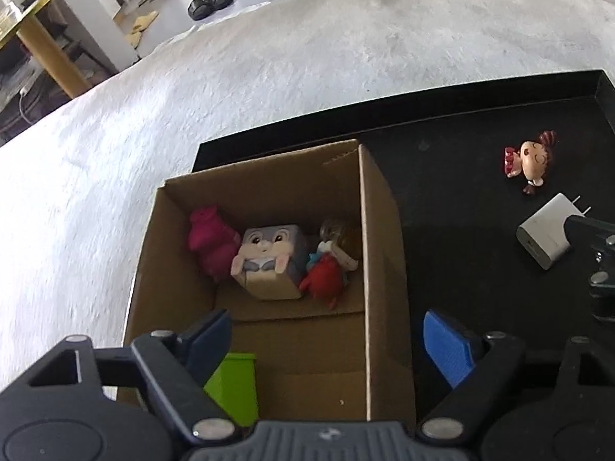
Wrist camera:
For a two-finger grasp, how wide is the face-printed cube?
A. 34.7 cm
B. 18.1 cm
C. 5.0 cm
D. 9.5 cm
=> C
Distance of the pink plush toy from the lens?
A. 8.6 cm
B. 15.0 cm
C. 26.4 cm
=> C
